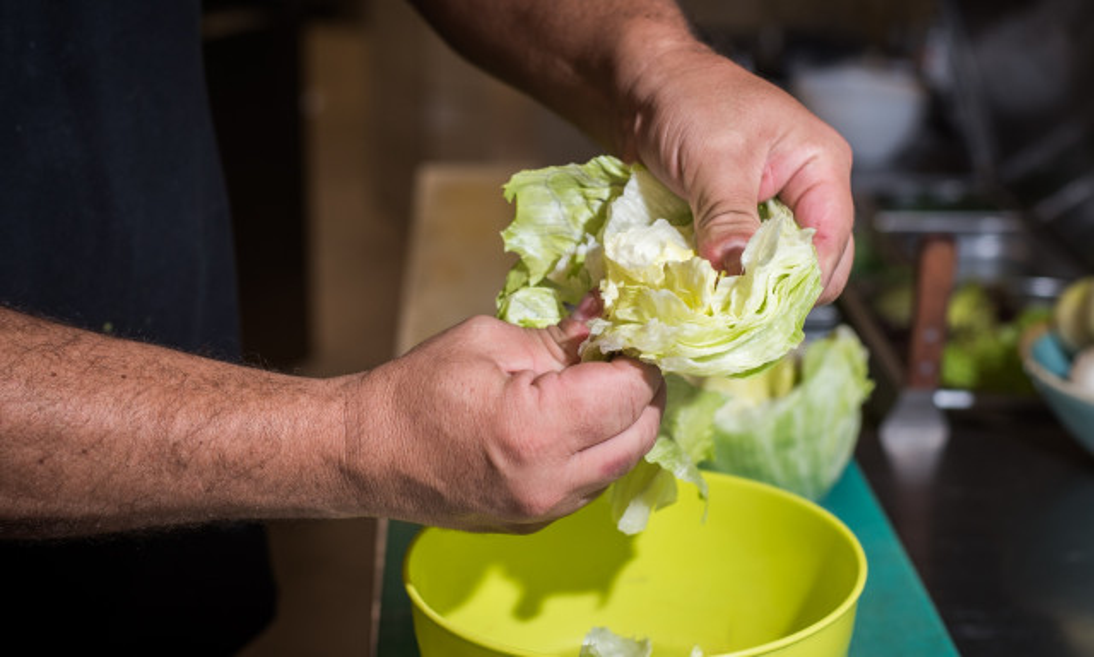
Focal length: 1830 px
How broad is the green lettuce located at (655, 296) in inches? -> 5.5
Camera-to-wooden knife handle range in inches? -> 53.8
The wooden knife handle length in inches? -> 4.5
Measure the straight-line distance from the wooden knife handle located at (930, 308) to the green lettuce located at (655, 296). Answer in inches. -> 18.3
Camera-to-green lettuce located at (655, 296) range in inches? -> 37.9
